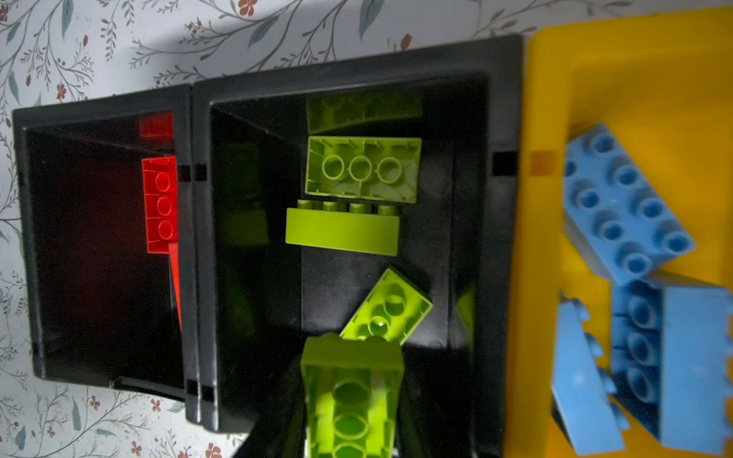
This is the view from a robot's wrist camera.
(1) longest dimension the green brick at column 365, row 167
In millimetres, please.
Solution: Approx. 63 mm
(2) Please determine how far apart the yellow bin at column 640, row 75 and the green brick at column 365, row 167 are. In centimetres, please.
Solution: Approx. 10.4 cm
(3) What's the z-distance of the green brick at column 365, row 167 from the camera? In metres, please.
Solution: Approx. 0.144 m
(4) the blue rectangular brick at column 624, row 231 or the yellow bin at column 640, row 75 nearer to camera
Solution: The yellow bin
